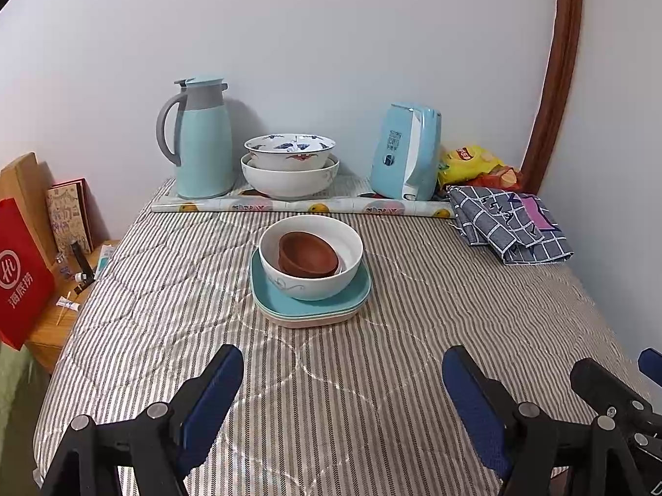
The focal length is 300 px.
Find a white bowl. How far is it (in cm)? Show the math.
Pixel: (343, 239)
Opposite edges: (261, 257), (361, 257)
Apparent size = 361 - 261 = 100 px
Physical size ≈ 11.7 cm
Distance from the camera = focal length · physical size / apparent size = 300 · 11.7 / 100 = 35.1 cm
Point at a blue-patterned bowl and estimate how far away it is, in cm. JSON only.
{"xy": [287, 145], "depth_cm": 61.6}
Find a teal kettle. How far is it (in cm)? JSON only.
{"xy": [202, 155], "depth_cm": 49.2}
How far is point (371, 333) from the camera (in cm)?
34.7
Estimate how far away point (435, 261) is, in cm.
47.6
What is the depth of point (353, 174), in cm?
70.8
